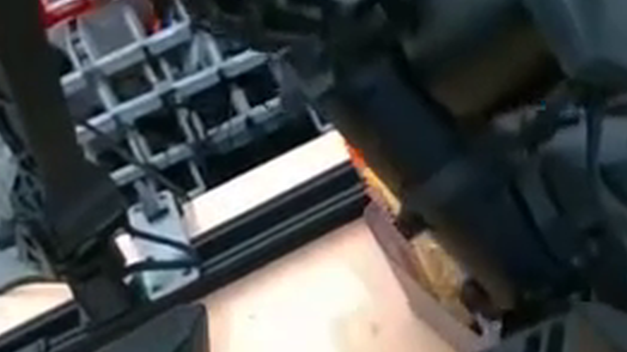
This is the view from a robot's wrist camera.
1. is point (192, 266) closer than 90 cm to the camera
Yep
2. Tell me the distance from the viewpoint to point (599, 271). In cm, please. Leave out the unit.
28.8
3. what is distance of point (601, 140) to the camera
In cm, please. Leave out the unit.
27.8
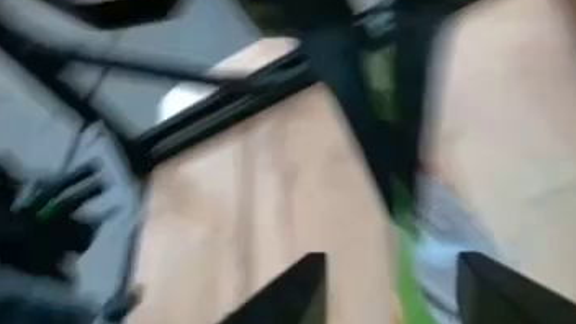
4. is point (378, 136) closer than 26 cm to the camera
Yep
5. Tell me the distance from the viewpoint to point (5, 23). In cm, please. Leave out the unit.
65.3
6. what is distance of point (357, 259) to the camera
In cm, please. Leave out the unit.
50.4
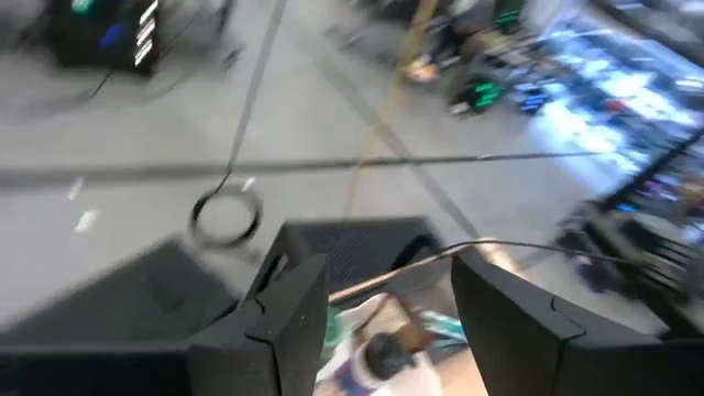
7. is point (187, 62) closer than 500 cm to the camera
Yep
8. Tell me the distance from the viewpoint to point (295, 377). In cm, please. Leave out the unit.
7.1
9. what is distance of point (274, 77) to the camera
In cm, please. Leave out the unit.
294.2
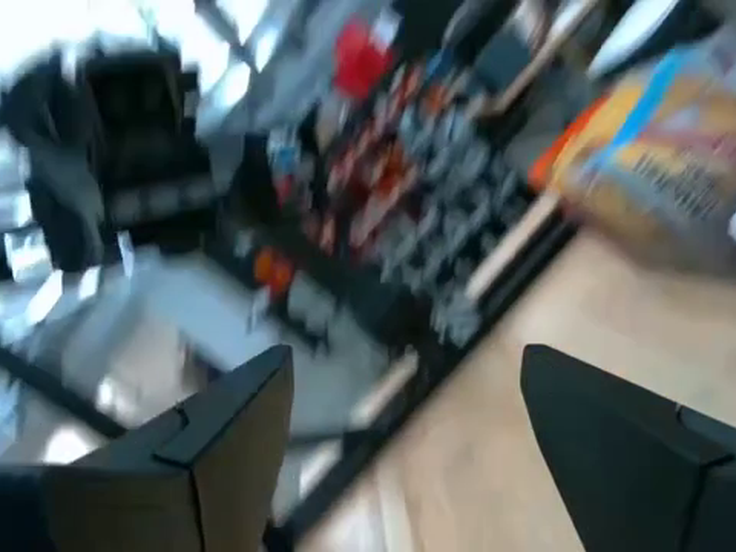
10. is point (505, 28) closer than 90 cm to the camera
Nope
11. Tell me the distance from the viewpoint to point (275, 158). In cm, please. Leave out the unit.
28.7
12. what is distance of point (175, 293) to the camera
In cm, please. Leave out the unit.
519.7
